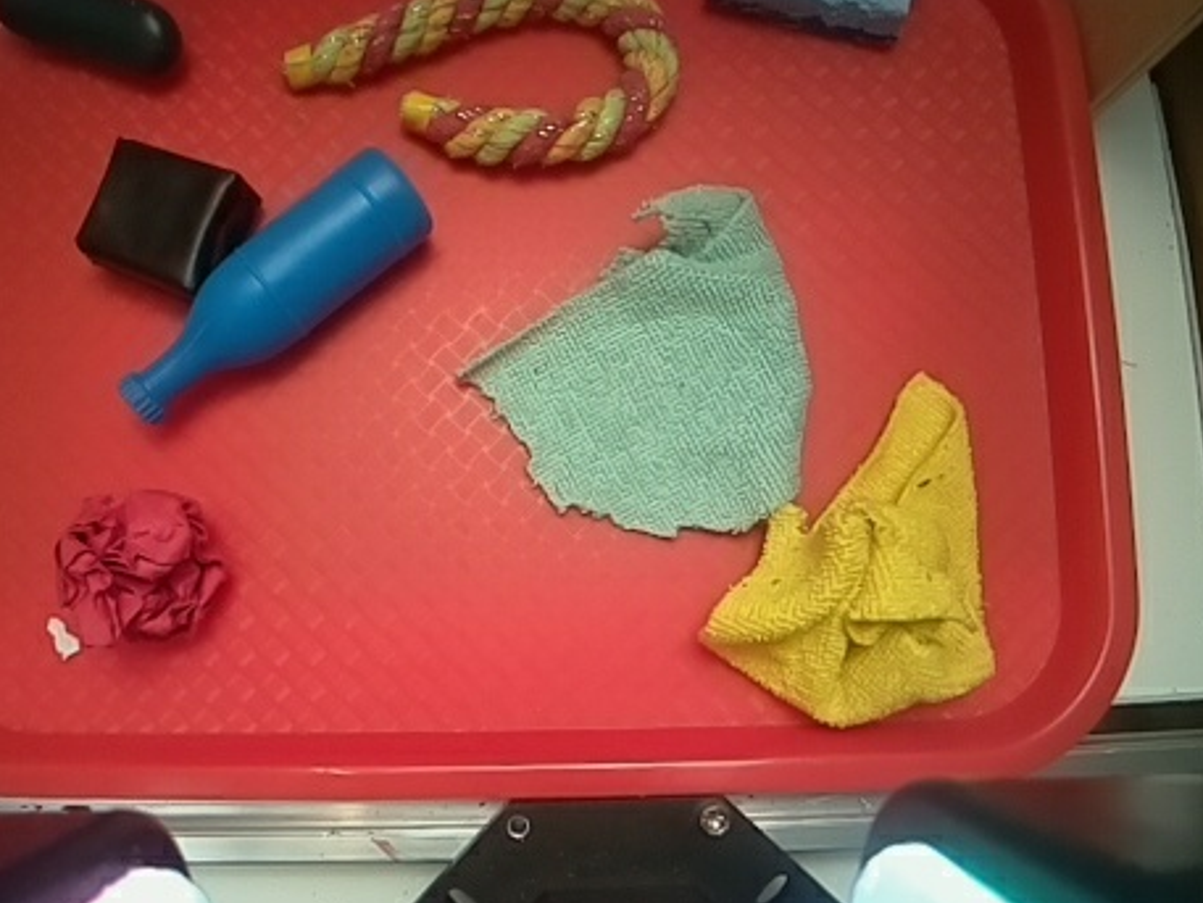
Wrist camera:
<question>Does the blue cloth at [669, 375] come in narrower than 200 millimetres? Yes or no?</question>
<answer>Yes.</answer>
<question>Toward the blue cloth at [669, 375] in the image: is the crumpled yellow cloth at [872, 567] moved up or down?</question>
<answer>Up.</answer>
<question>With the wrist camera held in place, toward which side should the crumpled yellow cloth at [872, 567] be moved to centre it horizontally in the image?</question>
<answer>Left.</answer>
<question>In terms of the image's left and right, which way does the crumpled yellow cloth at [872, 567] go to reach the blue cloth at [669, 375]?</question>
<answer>Left.</answer>
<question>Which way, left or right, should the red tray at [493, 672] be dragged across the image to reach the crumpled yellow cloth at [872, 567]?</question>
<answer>Right.</answer>
